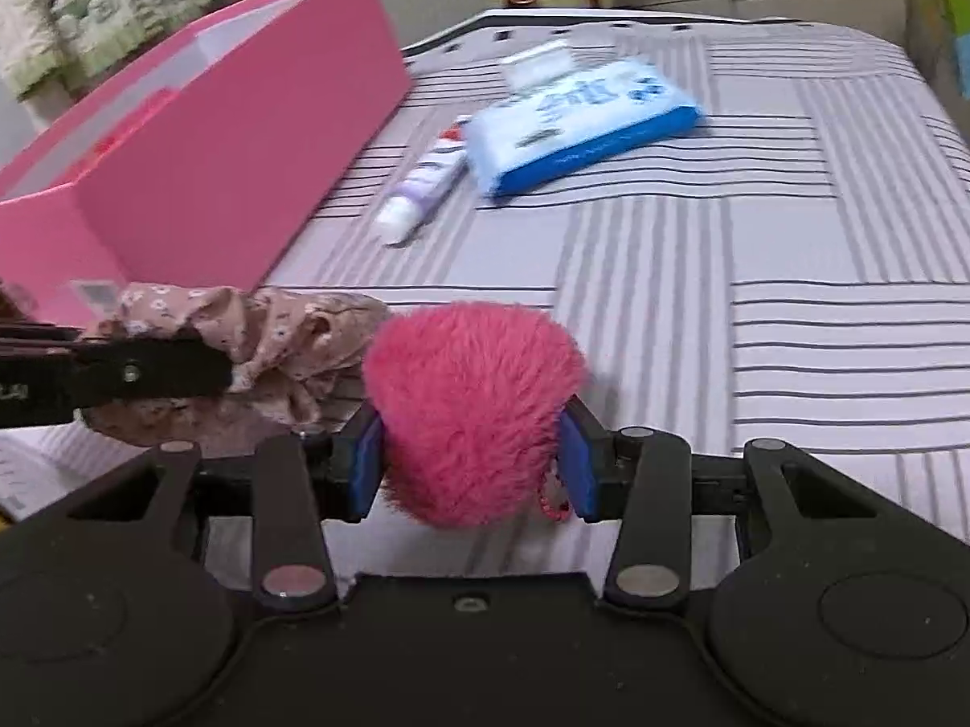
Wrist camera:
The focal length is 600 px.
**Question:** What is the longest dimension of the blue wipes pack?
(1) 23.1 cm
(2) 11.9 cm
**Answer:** 2

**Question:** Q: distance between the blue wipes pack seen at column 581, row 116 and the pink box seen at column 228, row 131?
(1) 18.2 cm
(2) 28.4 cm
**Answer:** 1

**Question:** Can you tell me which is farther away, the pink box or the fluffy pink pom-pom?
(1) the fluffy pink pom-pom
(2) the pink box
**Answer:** 2

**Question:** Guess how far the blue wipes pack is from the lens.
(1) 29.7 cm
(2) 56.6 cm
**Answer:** 1

